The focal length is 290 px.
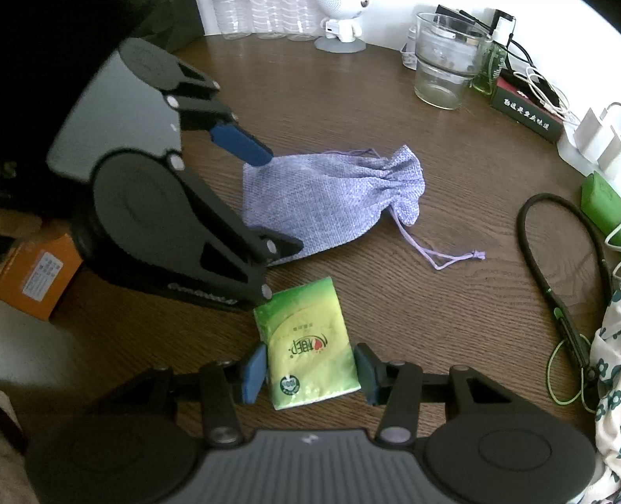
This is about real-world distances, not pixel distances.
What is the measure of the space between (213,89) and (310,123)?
14.4cm

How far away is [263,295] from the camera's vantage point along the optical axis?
125 mm

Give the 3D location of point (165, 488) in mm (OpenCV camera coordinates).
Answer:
(-26, 40, 33)

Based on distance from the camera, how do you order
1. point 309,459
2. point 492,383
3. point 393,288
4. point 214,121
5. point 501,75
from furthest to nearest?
point 501,75 → point 393,288 → point 214,121 → point 492,383 → point 309,459

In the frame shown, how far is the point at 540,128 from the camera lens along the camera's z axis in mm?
275

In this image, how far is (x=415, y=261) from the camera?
197 millimetres

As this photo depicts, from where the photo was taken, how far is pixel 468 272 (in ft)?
0.626

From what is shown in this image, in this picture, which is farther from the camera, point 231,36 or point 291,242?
point 231,36

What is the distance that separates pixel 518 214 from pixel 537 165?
0.340ft

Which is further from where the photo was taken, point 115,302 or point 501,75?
point 501,75

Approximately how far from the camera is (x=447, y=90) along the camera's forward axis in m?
0.267

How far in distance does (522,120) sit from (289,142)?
314mm

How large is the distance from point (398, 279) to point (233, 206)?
0.138m

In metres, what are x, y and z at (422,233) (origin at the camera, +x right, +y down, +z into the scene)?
(0.084, -0.015, 0.208)

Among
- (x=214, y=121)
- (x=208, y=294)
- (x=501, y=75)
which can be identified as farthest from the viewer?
(x=501, y=75)

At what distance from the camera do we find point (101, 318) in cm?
18.6

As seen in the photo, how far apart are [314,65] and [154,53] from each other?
30.0 centimetres

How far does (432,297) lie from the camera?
18.3cm

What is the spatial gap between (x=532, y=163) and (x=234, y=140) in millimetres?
314

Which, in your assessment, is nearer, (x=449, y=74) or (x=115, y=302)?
(x=115, y=302)

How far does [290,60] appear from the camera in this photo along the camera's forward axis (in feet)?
1.195

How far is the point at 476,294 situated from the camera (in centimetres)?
18.2

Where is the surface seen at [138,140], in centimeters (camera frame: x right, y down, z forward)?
(-6.1, -4.1, 8.5)
